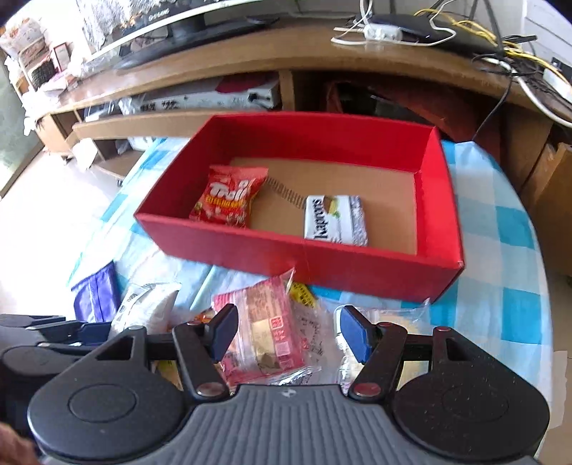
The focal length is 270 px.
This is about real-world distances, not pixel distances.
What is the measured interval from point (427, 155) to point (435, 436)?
0.304m

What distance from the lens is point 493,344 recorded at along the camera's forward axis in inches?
7.01

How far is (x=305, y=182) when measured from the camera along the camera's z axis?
0.312 metres

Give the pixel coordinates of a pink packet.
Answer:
[263, 333]

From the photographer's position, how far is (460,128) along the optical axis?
321 mm

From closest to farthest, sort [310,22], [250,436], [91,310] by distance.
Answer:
[250,436], [91,310], [310,22]

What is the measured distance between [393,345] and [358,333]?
0.025 metres

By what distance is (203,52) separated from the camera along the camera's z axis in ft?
1.187

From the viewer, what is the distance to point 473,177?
27.7 cm

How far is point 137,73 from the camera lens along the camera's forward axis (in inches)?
15.58

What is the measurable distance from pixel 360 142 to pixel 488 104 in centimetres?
34.9

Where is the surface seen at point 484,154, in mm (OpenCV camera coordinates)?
(268, -129, 276)

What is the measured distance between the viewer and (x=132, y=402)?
4.5 cm

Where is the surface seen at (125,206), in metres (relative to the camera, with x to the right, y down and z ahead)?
(-0.239, -0.062, 0.334)

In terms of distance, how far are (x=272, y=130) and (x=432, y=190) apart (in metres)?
0.203

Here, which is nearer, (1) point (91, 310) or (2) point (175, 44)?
(1) point (91, 310)

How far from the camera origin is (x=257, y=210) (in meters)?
0.295

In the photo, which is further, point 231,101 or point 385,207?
point 231,101
